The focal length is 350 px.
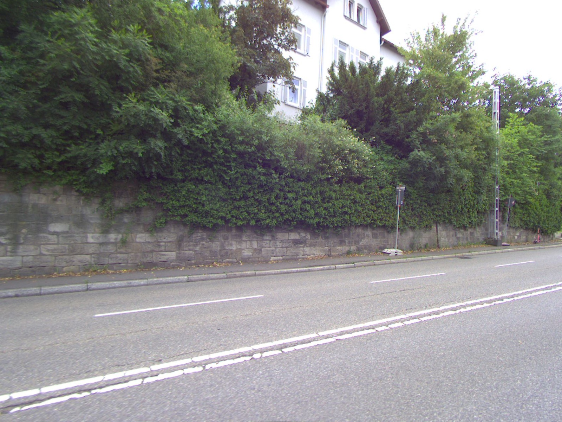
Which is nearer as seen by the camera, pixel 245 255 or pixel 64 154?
pixel 64 154

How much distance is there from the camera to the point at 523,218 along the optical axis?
24.1 meters

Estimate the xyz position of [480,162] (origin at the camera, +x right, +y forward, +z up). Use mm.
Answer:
(11064, 19092, 2583)

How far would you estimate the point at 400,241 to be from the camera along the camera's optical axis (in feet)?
53.6

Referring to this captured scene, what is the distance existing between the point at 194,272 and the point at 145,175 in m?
2.97

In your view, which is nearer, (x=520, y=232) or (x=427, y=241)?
(x=427, y=241)

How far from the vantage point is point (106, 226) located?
31.8 feet

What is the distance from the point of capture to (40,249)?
8.94 meters

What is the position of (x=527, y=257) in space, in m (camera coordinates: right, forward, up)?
(9.58, 13.36, -1.76)

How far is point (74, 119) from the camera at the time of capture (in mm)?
8748

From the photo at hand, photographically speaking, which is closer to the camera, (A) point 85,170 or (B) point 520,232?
(A) point 85,170

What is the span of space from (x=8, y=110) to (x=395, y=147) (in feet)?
47.5

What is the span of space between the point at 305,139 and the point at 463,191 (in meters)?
11.1

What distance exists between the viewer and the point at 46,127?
868 cm

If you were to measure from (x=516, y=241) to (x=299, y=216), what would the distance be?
17171mm

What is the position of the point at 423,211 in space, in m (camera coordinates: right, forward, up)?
(7.11, 17.18, -0.01)

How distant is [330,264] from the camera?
1190 centimetres

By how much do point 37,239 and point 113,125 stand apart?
3.41m

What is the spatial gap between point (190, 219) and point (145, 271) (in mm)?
2002

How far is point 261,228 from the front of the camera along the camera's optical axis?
482 inches

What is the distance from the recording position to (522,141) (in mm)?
23235

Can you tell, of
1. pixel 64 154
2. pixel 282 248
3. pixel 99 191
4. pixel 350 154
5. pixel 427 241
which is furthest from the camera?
pixel 427 241

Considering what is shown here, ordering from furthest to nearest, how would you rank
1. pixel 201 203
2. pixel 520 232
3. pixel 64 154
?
pixel 520 232 > pixel 201 203 > pixel 64 154
